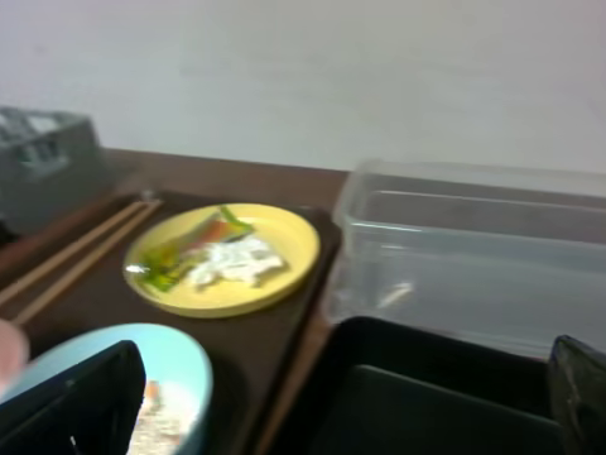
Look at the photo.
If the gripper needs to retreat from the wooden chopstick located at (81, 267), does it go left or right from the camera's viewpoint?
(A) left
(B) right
B
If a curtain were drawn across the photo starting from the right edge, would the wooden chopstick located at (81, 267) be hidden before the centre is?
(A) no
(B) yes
A
